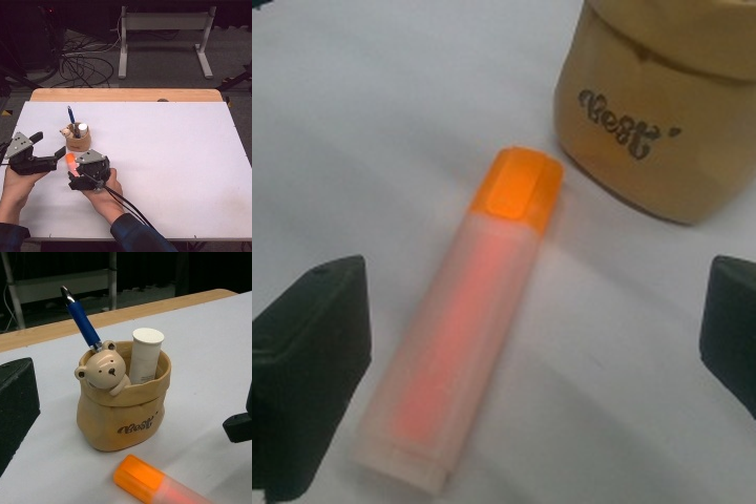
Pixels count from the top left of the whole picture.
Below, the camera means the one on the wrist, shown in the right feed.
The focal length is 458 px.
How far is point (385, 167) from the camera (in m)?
0.188
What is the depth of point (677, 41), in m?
0.120
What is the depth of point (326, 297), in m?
0.075
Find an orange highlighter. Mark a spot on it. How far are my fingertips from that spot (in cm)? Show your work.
Where the fingertips would meet: at (521, 278), depth ≈ 11.2 cm
Orange highlighter: at (461, 336), depth ≈ 12.5 cm
Forward = object depth - fingertip depth = 12.5 - 11.2 = 1.3 cm
Right of the fingertips ≈ -1.5 cm
Down from the fingertips ≈ 1.7 cm
Straight-line distance = sqrt(forward^2 + right^2 + down^2) = sqrt(1.3^2 + (-1.5)^2 + 1.7^2) = 2.6 cm
